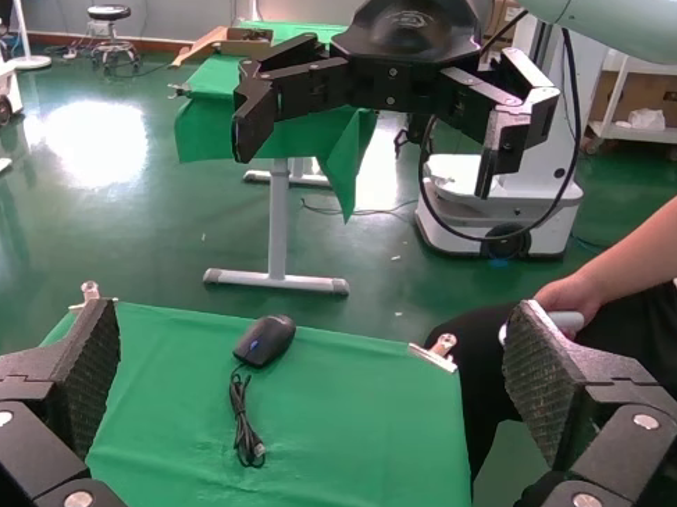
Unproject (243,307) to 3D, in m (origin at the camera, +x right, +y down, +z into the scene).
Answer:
(-0.366, 0.208, 2.288)

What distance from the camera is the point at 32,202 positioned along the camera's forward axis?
9.463 ft

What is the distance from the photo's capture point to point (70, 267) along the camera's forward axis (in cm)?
242.7

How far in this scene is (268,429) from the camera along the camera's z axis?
74.5 cm

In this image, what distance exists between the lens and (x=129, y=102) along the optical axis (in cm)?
426.6

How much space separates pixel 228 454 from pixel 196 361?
0.175m

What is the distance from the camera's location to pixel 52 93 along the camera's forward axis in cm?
429.2

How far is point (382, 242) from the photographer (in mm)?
2816

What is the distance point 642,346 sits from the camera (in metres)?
0.804

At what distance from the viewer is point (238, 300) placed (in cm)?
232.1

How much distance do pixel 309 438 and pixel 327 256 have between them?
1932 mm

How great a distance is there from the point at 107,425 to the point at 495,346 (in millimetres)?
544

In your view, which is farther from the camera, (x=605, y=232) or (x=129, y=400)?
(x=605, y=232)

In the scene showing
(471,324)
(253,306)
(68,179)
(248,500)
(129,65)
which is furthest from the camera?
(129,65)

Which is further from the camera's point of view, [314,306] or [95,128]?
[95,128]

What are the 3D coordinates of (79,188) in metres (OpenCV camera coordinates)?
(-1.356, -0.344, 3.064)

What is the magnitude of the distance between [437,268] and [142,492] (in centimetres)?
213.4

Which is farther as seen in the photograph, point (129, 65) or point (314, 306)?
point (129, 65)

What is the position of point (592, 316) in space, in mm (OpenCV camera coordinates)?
(341, 86, 852)

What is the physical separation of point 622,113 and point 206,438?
3724 mm

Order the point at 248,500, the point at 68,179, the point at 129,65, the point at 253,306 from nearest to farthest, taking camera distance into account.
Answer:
the point at 248,500 → the point at 253,306 → the point at 68,179 → the point at 129,65

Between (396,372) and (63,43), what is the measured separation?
5735 millimetres

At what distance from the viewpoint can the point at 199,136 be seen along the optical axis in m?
1.684
